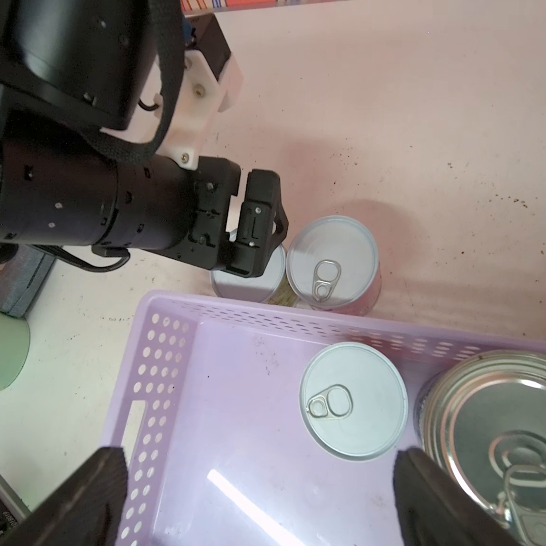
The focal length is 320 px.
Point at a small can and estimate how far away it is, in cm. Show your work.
Location: (333, 258)
Edge pixels: (288, 256), (380, 270)
Size in pixels = sqrt((380 - 288)**2 + (270 - 256)**2) = 93 px
Real size ~ 7.8 cm
Distance from the camera = focal length * real size / size in pixels = 320 * 7.8 / 93 = 26.8 cm
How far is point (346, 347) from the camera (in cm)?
24.0
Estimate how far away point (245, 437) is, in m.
0.31
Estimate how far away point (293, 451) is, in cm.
29.1
